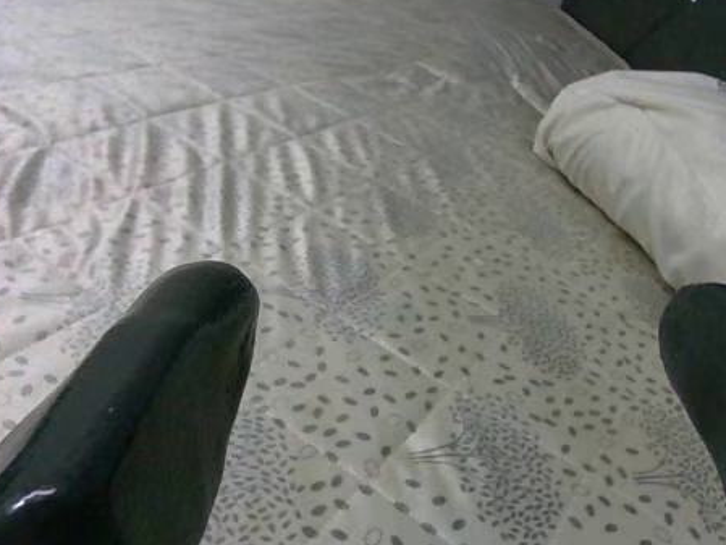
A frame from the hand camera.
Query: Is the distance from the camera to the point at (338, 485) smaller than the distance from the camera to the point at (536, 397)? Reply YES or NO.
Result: YES
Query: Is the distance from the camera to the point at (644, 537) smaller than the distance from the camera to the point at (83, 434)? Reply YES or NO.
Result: NO
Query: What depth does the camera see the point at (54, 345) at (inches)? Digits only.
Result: 16.3
